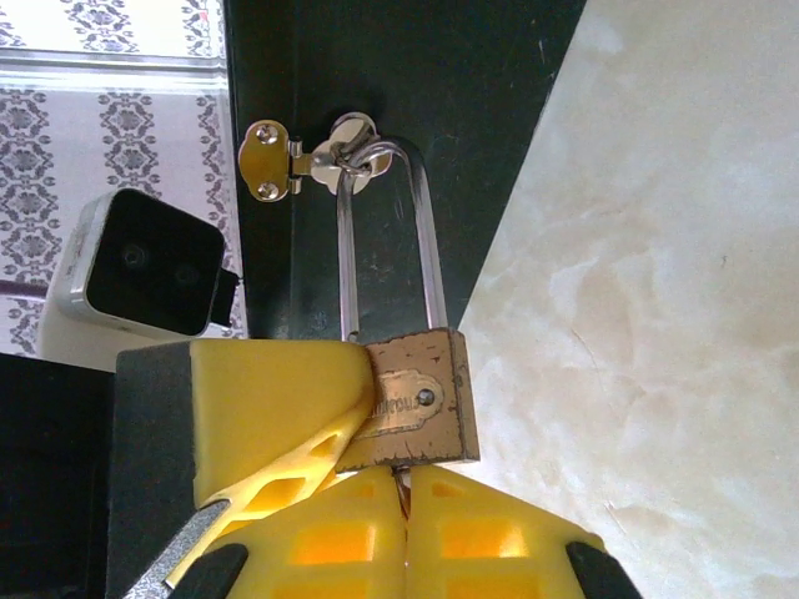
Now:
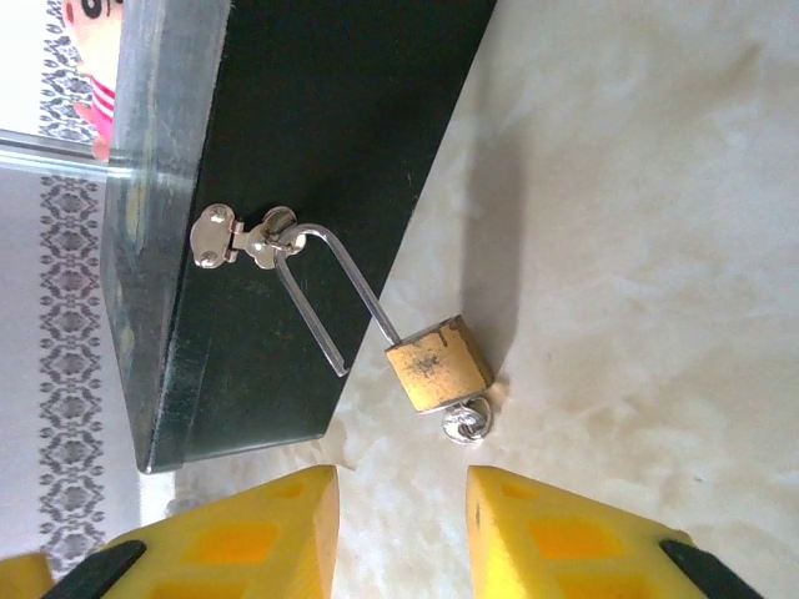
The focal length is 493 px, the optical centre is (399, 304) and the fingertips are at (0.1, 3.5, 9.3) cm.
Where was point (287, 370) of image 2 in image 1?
[391, 306]
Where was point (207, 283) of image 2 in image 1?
[277, 218]
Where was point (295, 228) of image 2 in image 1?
[366, 148]
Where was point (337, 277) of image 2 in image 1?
[440, 195]
